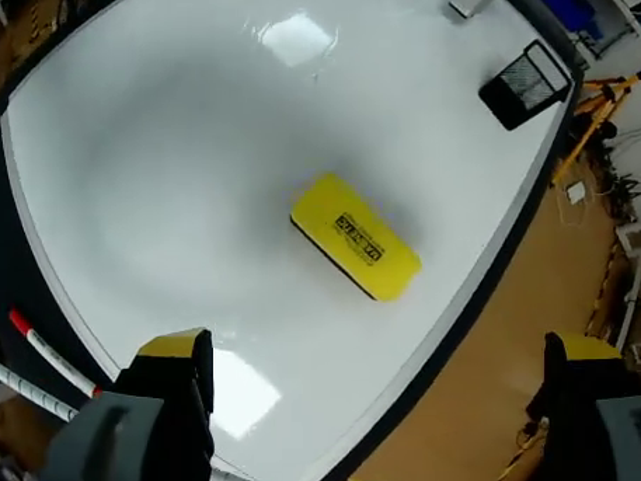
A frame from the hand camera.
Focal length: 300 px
Give the depth of the spot at (602, 32) relative to the camera.
[a] 85.6 cm
[b] 431.4 cm
[c] 146.8 cm
[d] 251.6 cm
Answer: a
depth of the spot at (264, 32)
[a] 18.8 cm
[b] 26.7 cm
[c] 38.0 cm
Answer: b
What's the camera's distance to the spot at (355, 387)?
[a] 11.0 cm
[b] 23.8 cm
[c] 5.1 cm
Answer: b
Let me know the depth of the spot at (147, 56).
[a] 23.9 cm
[b] 12.7 cm
[c] 44.8 cm
Answer: a
From the camera's point of view, is the spot at (173, 0) more than 11 cm away?
[a] Yes
[b] No
Answer: a
Okay, how far behind the spot at (209, 7) does the spot at (442, 380) sit?
[a] 80.6 cm
[b] 18.6 cm
[c] 38.8 cm
[d] 167.5 cm
Answer: a
Say how far the spot at (442, 380) is from the spot at (602, 32).
[a] 232.1 cm
[b] 480.9 cm
Answer: a
